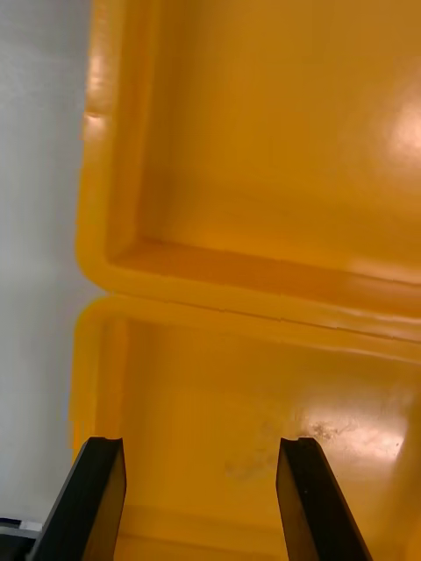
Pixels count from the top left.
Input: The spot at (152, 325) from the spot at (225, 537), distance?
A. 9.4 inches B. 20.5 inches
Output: A
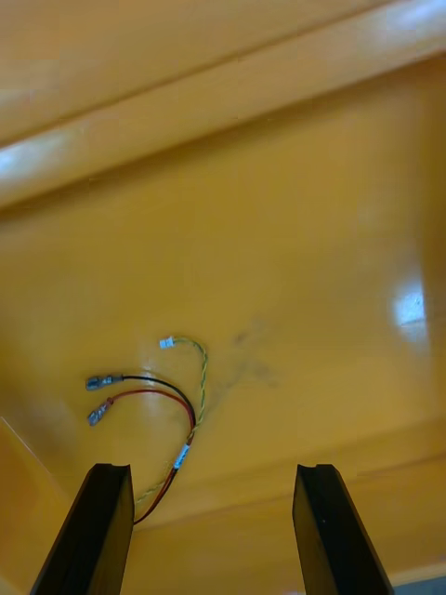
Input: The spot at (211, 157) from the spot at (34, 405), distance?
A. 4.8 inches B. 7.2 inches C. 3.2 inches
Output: B
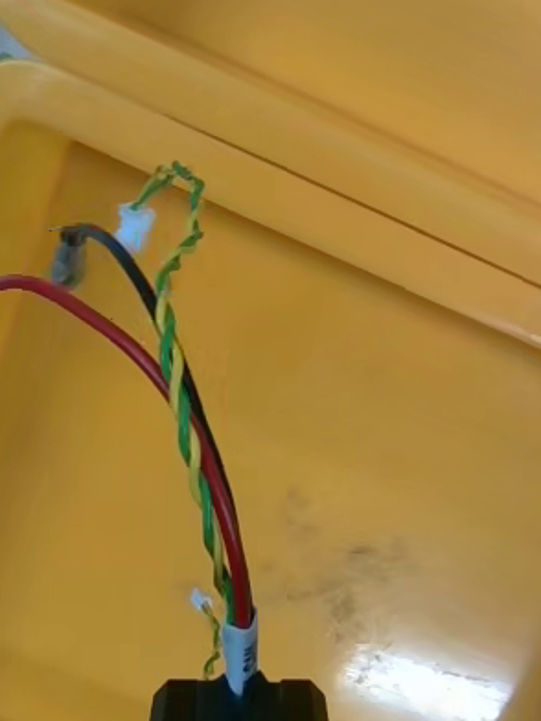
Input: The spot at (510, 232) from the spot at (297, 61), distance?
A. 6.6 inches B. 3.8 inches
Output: B
